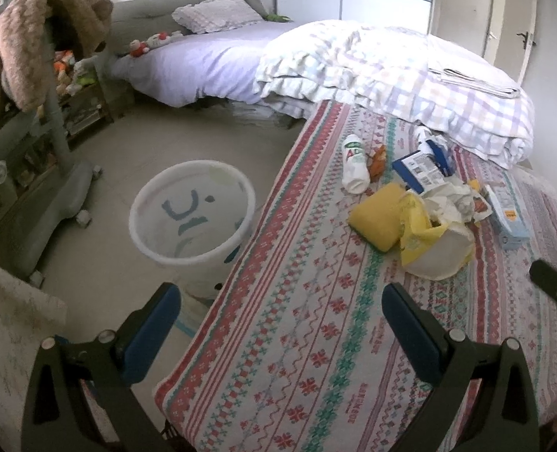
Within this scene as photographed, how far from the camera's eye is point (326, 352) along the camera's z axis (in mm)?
189

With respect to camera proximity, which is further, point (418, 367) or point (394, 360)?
point (394, 360)

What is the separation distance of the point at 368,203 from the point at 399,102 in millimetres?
281

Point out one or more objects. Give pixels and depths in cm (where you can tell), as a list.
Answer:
- brown blanket (26, 52)
- yellow bag (426, 238): 17.6 cm
- white bin (193, 215): 43.8 cm
- lilac sheet (205, 64): 67.7 cm

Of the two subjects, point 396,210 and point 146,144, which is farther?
point 146,144

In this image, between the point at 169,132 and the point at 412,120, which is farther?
the point at 169,132

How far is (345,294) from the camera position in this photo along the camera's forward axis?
0.223 meters

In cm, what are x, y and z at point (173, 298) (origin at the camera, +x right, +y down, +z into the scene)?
(-4.6, 3.2, 9.5)

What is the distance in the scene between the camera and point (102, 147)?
3.233 ft

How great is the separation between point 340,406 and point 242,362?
0.095m

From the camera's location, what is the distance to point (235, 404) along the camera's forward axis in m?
0.159

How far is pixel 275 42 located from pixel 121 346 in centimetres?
69.7

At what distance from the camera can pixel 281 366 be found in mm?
182

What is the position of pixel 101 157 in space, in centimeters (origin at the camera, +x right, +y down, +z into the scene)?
(-89.0, -33.4, 92.2)

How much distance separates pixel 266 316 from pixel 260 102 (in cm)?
64.4

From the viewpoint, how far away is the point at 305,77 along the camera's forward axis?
46.3cm

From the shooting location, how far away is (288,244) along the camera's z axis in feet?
0.853

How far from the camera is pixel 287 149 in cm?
88.4
